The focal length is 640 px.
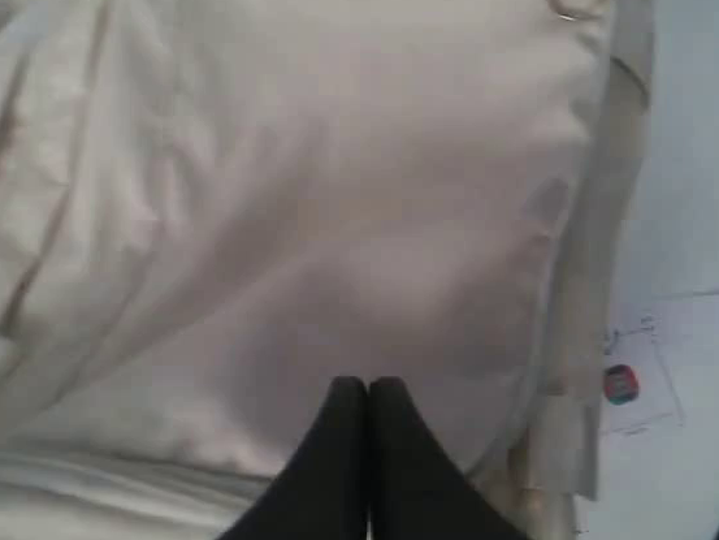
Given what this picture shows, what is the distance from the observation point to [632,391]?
0.395 metres

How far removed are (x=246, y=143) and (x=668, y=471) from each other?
308 millimetres

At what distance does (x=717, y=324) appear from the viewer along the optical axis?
41.2cm

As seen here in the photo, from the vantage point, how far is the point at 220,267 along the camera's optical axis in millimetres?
338

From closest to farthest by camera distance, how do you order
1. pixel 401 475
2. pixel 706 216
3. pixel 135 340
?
pixel 401 475
pixel 135 340
pixel 706 216

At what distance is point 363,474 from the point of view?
0.091 meters

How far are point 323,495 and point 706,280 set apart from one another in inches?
16.35

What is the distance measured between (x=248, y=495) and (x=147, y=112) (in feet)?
0.695

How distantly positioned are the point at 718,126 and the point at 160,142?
0.370 metres

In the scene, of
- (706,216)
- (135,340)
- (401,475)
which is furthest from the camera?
(706,216)

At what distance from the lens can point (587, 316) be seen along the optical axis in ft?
1.013

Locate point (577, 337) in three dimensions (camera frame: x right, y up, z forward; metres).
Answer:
(0.103, -0.032, 0.304)

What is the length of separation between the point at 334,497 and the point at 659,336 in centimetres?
38.2

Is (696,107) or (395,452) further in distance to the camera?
(696,107)

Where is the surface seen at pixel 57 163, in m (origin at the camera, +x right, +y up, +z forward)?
(-0.171, 0.060, 0.363)

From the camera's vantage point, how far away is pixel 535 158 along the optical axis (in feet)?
1.077

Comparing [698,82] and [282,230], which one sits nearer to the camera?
[282,230]

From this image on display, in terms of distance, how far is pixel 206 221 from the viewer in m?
0.340

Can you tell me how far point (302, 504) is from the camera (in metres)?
0.077

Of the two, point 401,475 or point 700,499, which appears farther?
point 700,499

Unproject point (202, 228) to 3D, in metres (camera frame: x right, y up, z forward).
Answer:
(-0.084, 0.022, 0.340)

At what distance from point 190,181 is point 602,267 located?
0.719 ft

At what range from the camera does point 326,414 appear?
100 mm
